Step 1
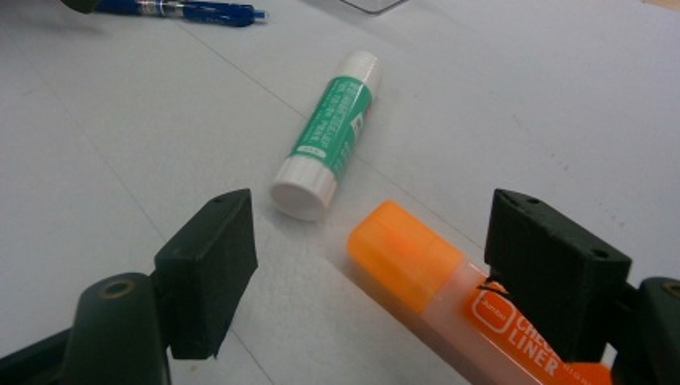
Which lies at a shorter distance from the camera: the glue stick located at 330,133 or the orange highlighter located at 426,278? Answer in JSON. {"result": "orange highlighter"}
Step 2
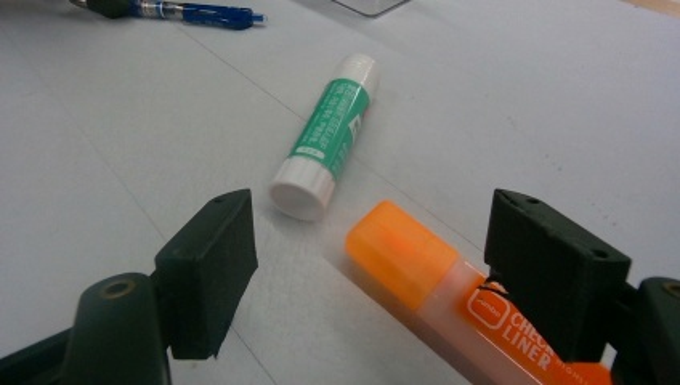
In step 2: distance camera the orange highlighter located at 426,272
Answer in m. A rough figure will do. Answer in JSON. {"result_m": 0.12}
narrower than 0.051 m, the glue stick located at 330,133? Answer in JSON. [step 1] {"result": true}
